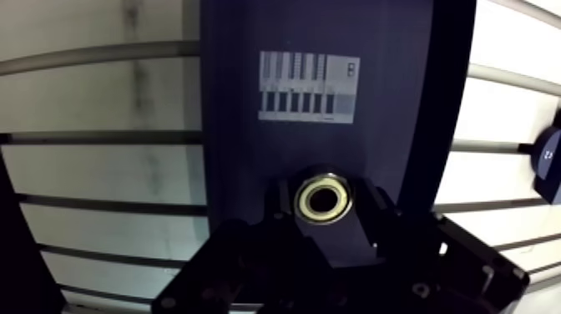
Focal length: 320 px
Operator: I'd like to know the distance between pixel [443, 232] and pixel [353, 52]. Answer in centimetres. Number only.
Robot: 9.6
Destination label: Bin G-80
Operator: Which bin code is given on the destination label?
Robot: The destination label gives bin G-80.
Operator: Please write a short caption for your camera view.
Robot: A metal ring by the gripper over a dark blue surface.
Operator: So how far is the bearing at [322, 200] from the barred label at [309, 86]? Answer in centimetres. Number only.
Robot: 6.6
Operator: What's the z-distance of the barred label at [309, 86] from the camera? Answer in centimetres. Number only.
Robot: 15.8
Operator: Identify the one closer to the camera: the bearing at [322, 200] or pixel [323, 85].
Robot: pixel [323, 85]
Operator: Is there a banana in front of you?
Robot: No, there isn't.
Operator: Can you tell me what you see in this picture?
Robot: A shiny metal ring is near the dark jaws of the gripper, above a dark blue surface with a pale printed label, and light panels with dark slots lie on either side.
